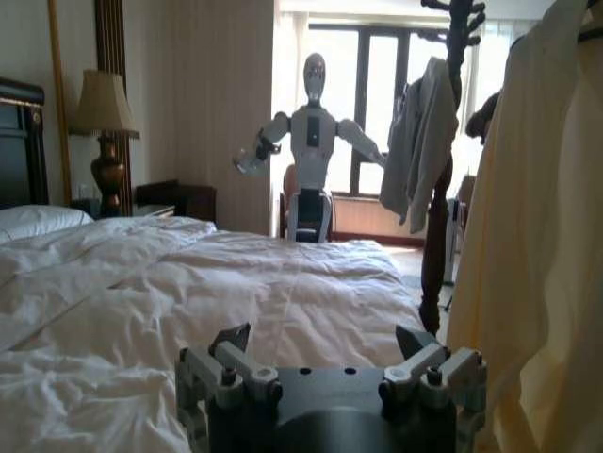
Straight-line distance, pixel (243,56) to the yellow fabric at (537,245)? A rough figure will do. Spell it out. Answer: Three hundred fifty-one centimetres.
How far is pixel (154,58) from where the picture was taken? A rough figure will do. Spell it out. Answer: Three hundred twelve centimetres.
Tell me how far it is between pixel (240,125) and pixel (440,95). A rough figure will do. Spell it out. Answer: Two hundred seventy-two centimetres.
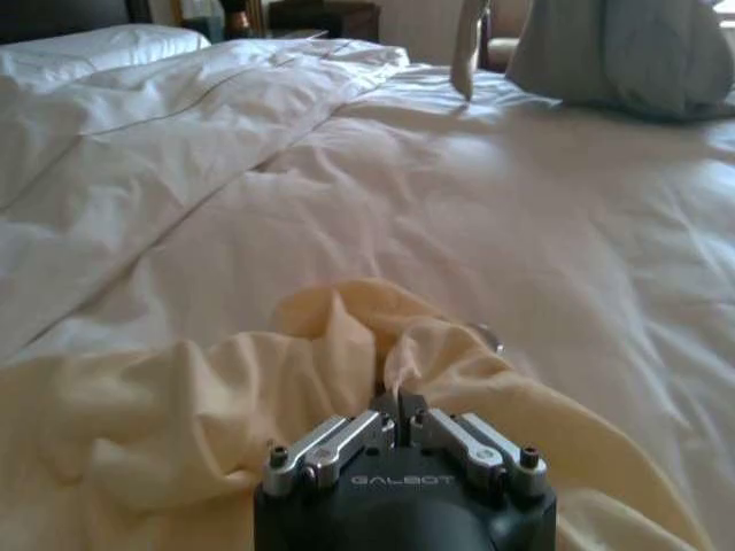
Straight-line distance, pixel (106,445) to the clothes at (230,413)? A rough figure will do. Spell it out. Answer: Nine centimetres.
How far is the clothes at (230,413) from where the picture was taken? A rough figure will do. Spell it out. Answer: Twenty-two centimetres.
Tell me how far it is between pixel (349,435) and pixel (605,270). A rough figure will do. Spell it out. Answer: Thirty-eight centimetres.
